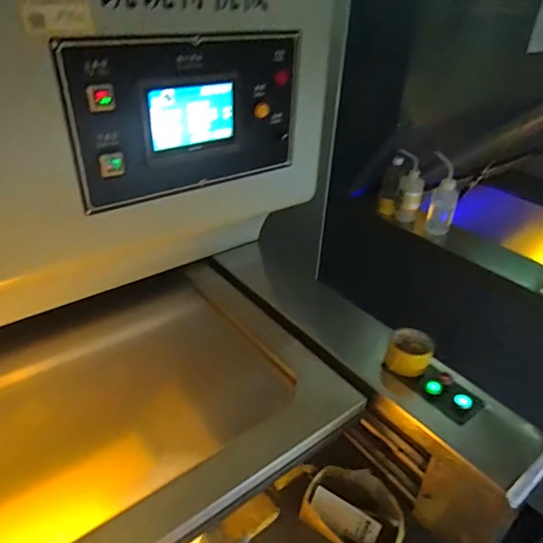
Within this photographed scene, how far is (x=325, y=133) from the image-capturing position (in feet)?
4.934

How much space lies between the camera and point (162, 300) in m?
1.122

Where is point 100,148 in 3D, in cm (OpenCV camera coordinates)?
(-26.9, -19.3, 69.4)

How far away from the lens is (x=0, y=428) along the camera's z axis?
3.111ft

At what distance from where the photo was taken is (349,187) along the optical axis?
5.156 ft

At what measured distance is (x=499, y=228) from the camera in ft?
6.648

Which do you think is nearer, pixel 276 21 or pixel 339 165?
pixel 276 21

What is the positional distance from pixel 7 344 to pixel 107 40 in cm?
68.2

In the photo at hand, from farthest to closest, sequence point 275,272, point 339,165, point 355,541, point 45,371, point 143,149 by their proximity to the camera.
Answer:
point 275,272 → point 339,165 → point 45,371 → point 355,541 → point 143,149

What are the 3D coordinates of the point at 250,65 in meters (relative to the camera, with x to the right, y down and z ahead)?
(-0.037, -0.365, 0.782)

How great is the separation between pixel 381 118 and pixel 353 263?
1.911 ft

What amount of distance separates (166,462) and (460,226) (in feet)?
5.667

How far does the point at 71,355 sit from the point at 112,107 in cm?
61.2

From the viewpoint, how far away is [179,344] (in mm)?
1093

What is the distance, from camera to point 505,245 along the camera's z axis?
199.5 cm

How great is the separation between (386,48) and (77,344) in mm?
1123

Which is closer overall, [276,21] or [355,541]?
[276,21]

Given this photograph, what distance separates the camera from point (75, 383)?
102.4 centimetres

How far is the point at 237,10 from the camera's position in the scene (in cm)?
72.3

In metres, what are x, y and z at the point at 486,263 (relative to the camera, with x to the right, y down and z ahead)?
(0.964, -0.038, 1.981)

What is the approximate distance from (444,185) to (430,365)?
625 mm

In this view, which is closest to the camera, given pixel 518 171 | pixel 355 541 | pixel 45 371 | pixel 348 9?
pixel 355 541
